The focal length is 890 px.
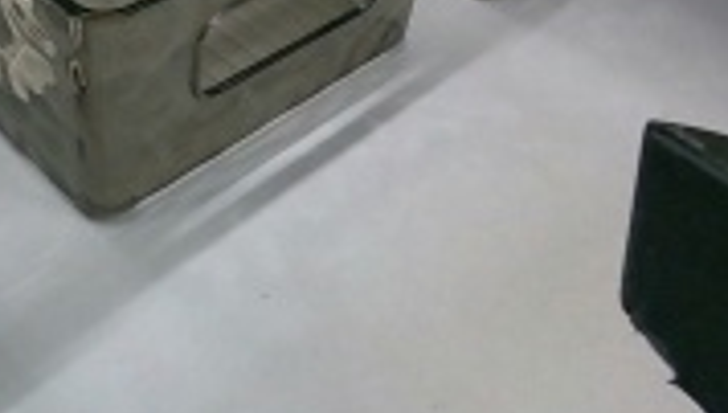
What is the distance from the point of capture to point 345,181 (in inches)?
11.37

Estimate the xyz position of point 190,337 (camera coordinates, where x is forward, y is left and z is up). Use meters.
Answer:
(0.240, 0.047, -0.035)

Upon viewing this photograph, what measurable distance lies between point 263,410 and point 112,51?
9.8 centimetres

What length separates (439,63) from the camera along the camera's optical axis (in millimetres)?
339

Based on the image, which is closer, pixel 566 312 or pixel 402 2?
pixel 566 312

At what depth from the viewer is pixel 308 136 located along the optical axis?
0.30m

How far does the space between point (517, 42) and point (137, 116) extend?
0.17 metres

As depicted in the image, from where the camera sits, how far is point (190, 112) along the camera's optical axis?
10.02 inches

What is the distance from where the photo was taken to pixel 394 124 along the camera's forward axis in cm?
31.1

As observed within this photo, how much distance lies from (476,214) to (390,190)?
0.091 ft

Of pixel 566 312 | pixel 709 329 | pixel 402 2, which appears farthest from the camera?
pixel 402 2

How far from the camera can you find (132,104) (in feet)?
0.76

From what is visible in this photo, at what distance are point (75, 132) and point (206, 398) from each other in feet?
0.26

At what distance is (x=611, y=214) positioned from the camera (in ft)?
0.98

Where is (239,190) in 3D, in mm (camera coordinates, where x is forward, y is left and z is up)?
(278, 40, 5)

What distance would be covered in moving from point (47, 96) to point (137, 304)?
6.3 centimetres

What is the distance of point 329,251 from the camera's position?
0.27 metres

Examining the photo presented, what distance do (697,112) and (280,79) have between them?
160 millimetres

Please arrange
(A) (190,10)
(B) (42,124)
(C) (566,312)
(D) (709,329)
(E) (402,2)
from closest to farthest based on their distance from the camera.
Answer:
(D) (709,329) < (A) (190,10) < (B) (42,124) < (C) (566,312) < (E) (402,2)

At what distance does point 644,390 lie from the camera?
256 millimetres

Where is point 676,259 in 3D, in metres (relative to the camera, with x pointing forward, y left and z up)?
(0.099, -0.032, -0.005)

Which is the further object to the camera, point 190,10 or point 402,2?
point 402,2

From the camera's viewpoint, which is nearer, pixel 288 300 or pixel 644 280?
pixel 644 280
